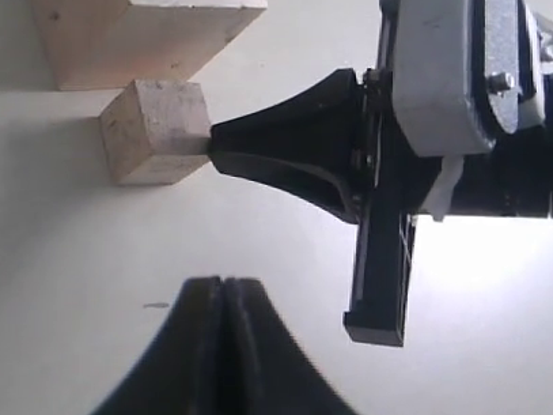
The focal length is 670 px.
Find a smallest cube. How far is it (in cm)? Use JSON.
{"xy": [156, 125], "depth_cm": 30.7}
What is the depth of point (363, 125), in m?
0.254
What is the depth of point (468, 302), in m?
0.448
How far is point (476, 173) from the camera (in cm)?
24.7
